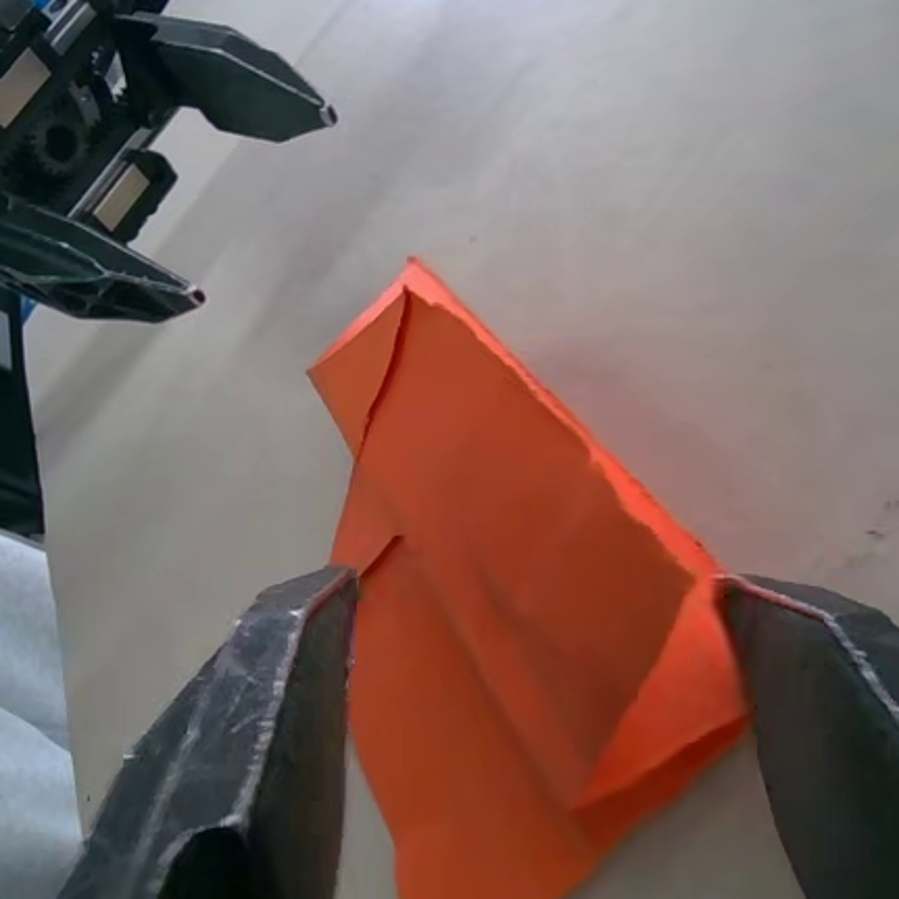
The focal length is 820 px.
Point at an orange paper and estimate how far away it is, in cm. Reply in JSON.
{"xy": [547, 687], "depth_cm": 10.6}
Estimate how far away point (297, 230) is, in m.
0.263
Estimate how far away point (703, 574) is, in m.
0.097
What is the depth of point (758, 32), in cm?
15.7
